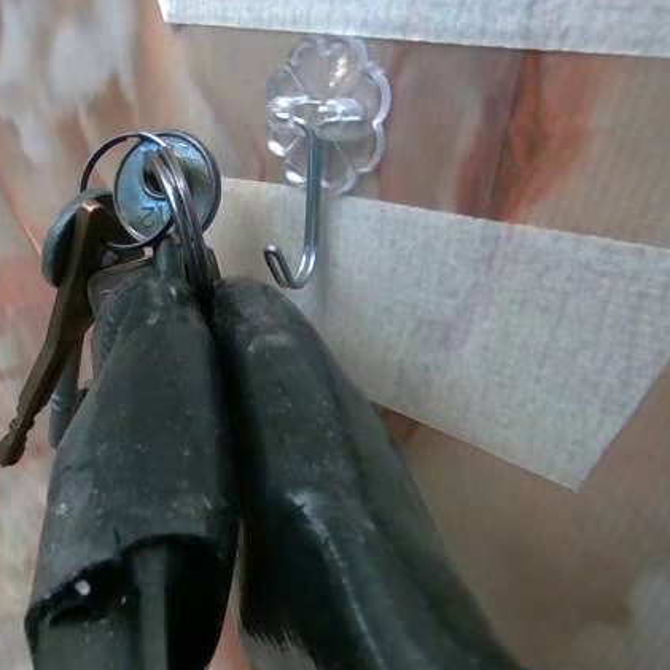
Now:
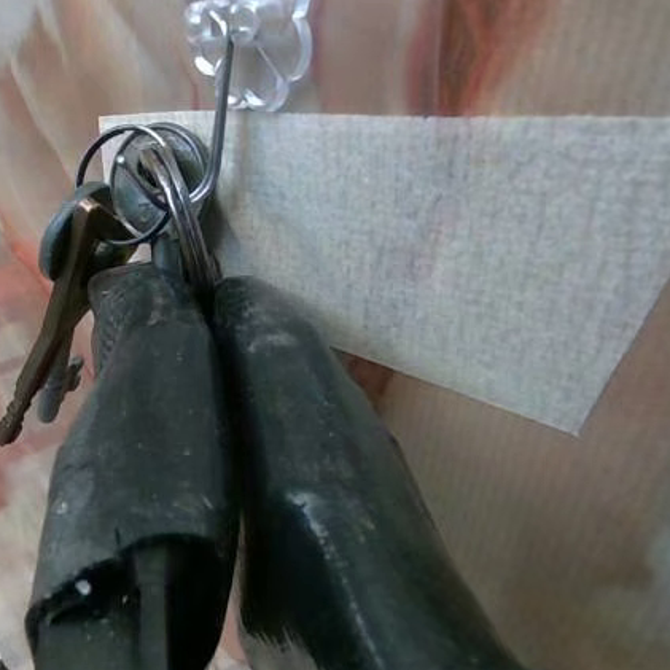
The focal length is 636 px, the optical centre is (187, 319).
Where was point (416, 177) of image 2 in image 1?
[459, 264]
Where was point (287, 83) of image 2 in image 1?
[355, 173]
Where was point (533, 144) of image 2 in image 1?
[561, 252]
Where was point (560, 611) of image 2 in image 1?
[550, 644]
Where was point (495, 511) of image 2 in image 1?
[499, 552]
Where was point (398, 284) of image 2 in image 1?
[432, 350]
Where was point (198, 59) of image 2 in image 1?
[271, 141]
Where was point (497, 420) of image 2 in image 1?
[508, 474]
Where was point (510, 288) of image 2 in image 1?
[530, 365]
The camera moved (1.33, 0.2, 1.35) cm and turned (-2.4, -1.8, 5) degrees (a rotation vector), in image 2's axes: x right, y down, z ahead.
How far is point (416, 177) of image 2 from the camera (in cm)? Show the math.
In image 1: (459, 264)
Lens distortion: small
With the camera's turn undone = (459, 264) rotated by (2.4, 1.8, -5) degrees = (477, 211)
Parallax in x = 477 - 416 = 61 px
Pixels from centre = 477 - 187 = 290 px
Depth = (focal length * move right - pixels from centre * move ahead) / parallax = (636 * 1.33 - 290 * 1.35) / 61 = (845.88 - 391.5) / 61 = 454.38 / 61 = 7.4 cm
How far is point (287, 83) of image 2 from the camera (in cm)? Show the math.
In image 1: (355, 173)
Lens distortion: small
With the camera's turn undone = (355, 173) rotated by (2.4, 1.8, -5) degrees = (364, 128)
Parallax in x = 364 - 287 = 77 px
Pixels from centre = 364 - 187 = 177 px
Depth = (focal length * move right - pixels from centre * move ahead) / parallax = (636 * 1.33 - 177 * 1.35) / 77 = (845.88 - 238.95) / 77 = 606.93 / 77 = 7.9 cm
